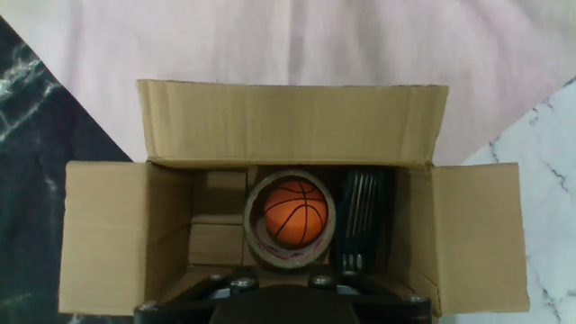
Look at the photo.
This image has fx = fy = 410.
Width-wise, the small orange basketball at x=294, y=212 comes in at 6.2 cm.
